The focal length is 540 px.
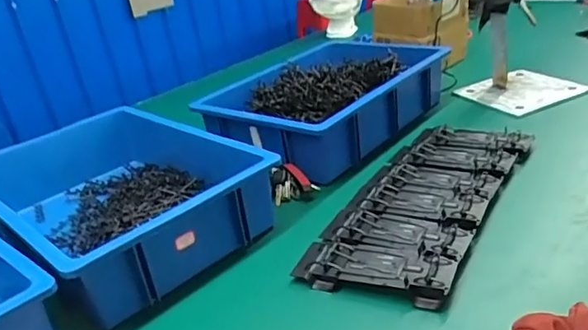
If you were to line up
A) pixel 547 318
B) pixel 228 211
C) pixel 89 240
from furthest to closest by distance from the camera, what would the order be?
pixel 89 240 > pixel 228 211 > pixel 547 318

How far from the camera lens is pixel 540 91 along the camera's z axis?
1098 mm

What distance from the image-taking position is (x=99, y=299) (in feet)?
2.012

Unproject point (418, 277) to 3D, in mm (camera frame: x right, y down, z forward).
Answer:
(140, 127, 597)

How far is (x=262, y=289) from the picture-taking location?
66.0 centimetres

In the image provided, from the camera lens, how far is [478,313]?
0.575 metres

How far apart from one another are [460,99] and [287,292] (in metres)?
0.641

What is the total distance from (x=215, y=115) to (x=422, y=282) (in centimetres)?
48.4

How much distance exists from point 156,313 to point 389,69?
0.675 meters

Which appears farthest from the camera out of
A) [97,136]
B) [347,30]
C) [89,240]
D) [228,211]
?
[347,30]

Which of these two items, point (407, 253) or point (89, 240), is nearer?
point (407, 253)

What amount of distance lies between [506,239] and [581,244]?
8.8cm

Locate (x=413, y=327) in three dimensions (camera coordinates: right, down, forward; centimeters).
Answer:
(13.0, 17.6, 57.6)

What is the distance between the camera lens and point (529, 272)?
613 mm

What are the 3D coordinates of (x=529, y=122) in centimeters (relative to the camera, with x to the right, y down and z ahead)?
(42.3, -7.7, 95.4)

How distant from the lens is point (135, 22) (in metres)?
2.645

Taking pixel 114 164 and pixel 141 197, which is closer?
pixel 141 197

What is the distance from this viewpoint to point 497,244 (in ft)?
2.164

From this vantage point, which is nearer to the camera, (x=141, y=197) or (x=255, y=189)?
(x=255, y=189)

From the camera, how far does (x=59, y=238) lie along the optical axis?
82.0cm

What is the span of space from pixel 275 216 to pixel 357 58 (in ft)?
1.453

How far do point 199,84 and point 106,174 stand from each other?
0.576 m

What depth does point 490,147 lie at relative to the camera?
87.2 cm
